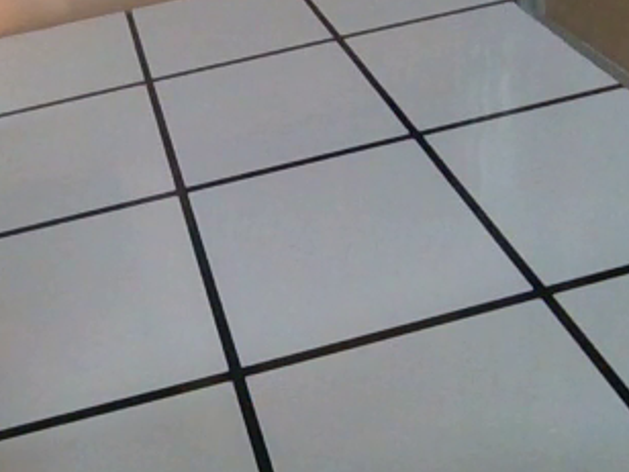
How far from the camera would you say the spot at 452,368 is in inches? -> 9.6
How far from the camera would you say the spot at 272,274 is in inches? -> 11.0
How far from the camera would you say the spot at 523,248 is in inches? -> 11.1
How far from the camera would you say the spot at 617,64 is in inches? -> 18.2
